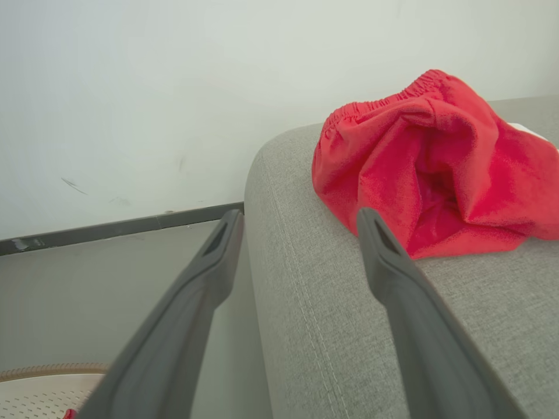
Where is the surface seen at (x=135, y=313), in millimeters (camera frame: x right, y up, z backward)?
(-322, -234, -632)

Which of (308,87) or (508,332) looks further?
(308,87)

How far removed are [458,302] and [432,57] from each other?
0.714m

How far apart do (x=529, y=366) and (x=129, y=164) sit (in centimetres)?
80.8

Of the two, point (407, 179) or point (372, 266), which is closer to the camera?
point (372, 266)

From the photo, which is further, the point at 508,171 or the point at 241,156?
the point at 241,156

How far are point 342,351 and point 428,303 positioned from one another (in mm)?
139

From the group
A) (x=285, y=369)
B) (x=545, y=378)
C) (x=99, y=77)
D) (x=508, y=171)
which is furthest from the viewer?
(x=99, y=77)

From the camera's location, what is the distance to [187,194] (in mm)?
811

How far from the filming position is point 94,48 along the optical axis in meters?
0.590

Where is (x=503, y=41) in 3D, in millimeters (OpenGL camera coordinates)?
(541, 407, -695)

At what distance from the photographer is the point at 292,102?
0.714m

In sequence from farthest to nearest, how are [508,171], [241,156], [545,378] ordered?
[241,156] > [508,171] > [545,378]

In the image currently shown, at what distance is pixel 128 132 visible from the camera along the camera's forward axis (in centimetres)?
69.4

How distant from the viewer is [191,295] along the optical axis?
7.6 centimetres

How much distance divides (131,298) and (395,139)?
0.687 metres

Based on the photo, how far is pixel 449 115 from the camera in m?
0.162

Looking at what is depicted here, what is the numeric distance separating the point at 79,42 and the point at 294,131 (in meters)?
0.480

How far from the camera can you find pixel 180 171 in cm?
77.1

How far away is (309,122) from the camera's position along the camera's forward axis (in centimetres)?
75.0

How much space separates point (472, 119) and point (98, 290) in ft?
2.626

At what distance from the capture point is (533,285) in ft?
0.595

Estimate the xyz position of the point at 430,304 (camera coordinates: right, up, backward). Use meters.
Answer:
(0.037, -0.023, -0.068)
